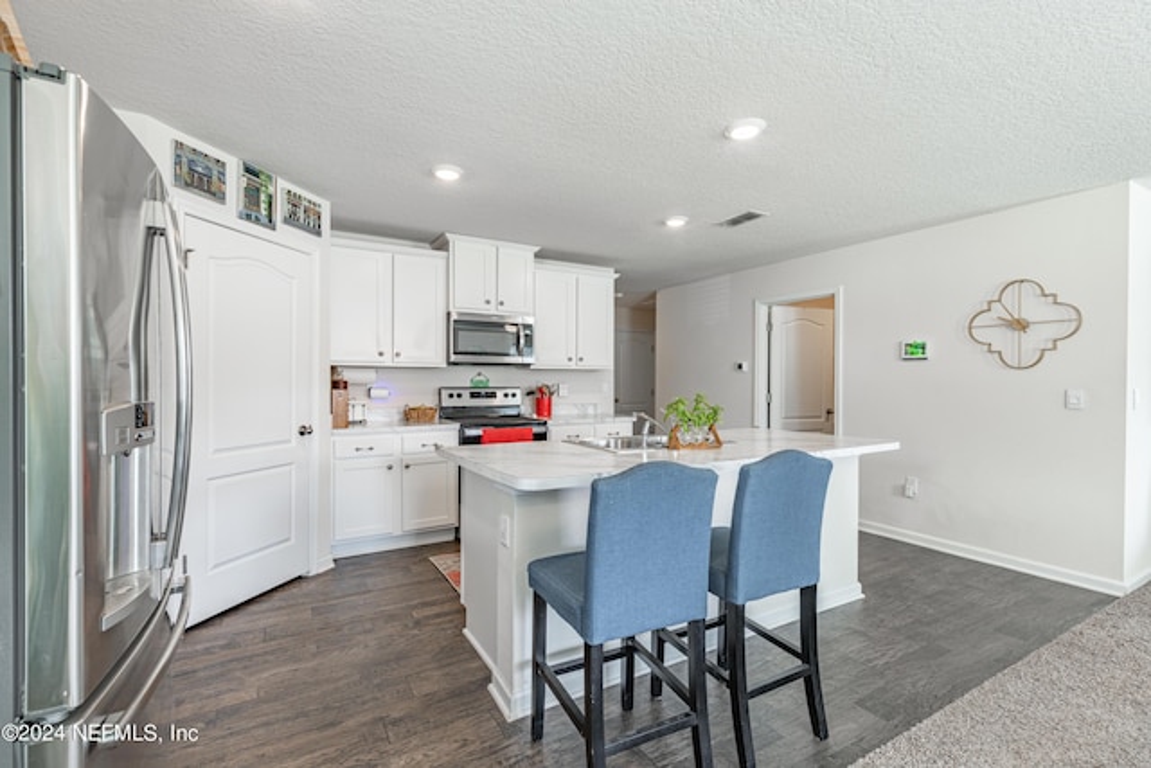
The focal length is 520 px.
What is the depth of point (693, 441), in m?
2.524
